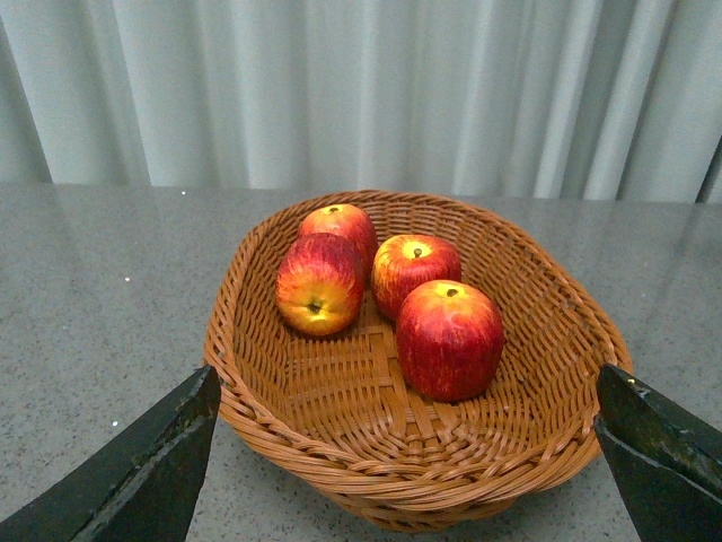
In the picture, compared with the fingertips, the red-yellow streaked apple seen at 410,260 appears higher.
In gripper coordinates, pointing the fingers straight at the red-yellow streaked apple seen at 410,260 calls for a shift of 28 mm to the right and 85 mm down.
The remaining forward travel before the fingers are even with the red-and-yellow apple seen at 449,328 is 132 mm.
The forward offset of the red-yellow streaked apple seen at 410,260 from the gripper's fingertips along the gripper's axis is 215 mm.
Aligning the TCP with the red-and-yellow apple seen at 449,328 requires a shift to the right.
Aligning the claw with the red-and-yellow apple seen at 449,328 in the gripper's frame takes 42 mm to the right and 85 mm down.
